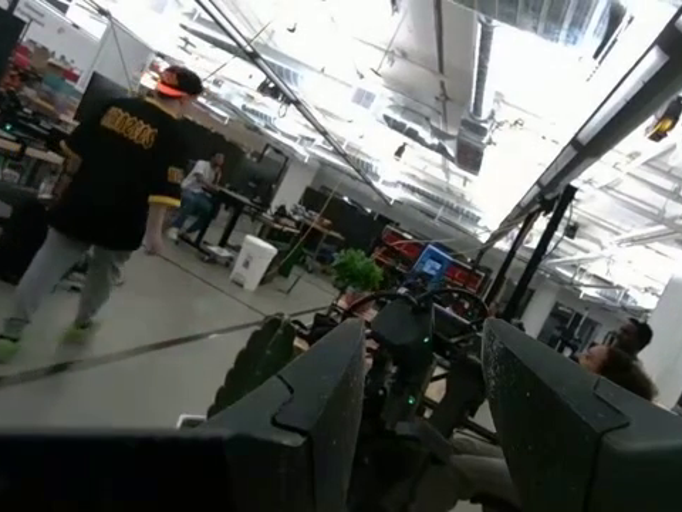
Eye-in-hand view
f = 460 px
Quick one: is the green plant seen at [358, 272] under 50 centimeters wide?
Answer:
yes
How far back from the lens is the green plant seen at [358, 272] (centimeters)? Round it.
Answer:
Its depth is about 203 centimeters.
